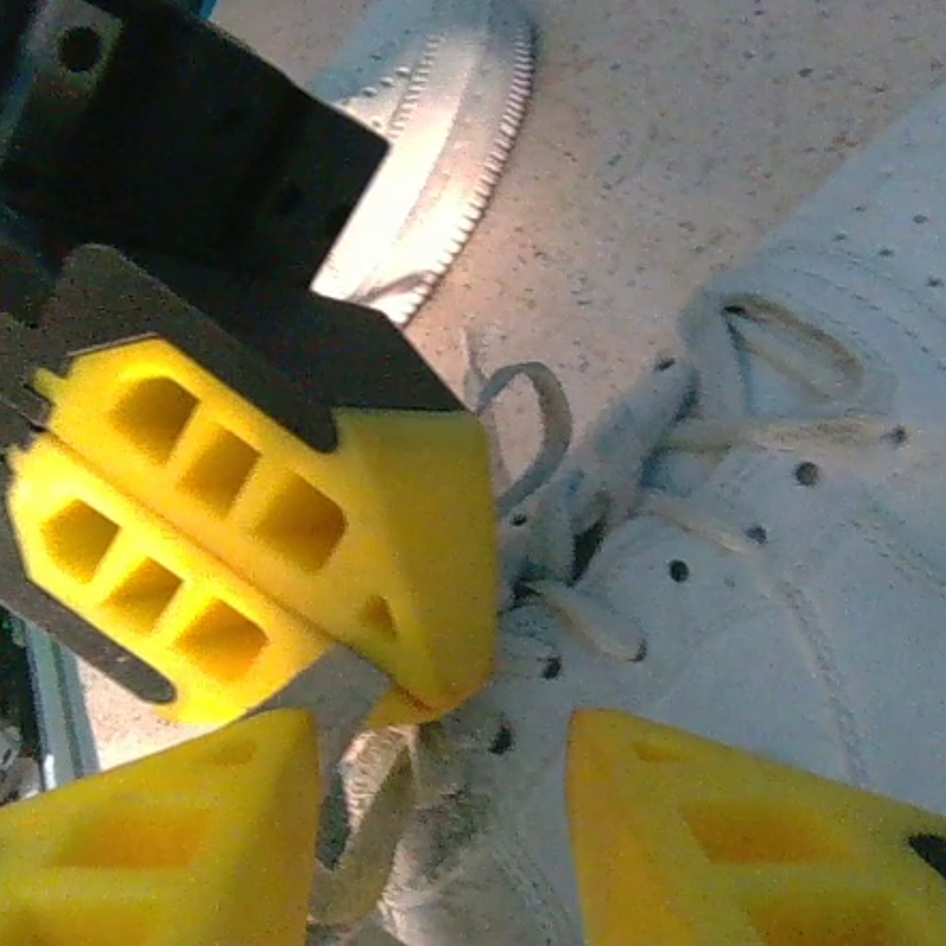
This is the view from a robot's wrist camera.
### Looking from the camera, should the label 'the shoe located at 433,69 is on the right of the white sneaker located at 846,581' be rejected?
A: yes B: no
A

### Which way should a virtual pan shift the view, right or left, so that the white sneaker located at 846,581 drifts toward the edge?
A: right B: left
B

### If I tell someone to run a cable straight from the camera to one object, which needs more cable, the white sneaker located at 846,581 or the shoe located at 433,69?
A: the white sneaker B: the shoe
B

